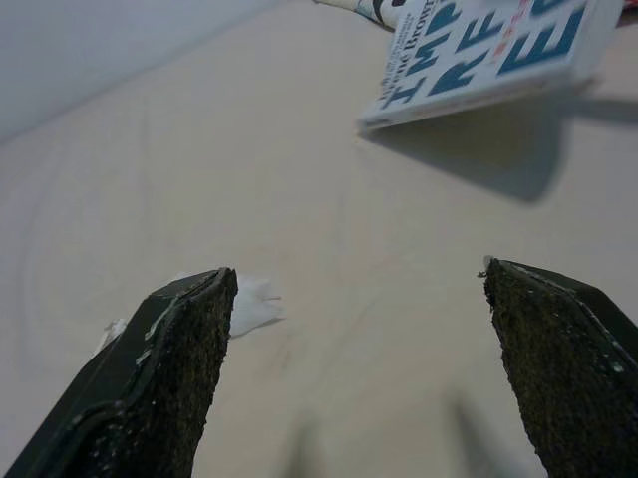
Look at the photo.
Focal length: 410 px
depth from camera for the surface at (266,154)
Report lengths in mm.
378 millimetres.
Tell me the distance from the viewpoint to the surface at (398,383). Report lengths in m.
0.196 metres.
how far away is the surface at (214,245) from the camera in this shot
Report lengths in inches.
12.2 inches.
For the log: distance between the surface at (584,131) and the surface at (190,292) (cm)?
26.9 centimetres.
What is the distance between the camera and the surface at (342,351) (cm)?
21.6 centimetres.
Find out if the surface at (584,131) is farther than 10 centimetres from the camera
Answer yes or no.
Yes.
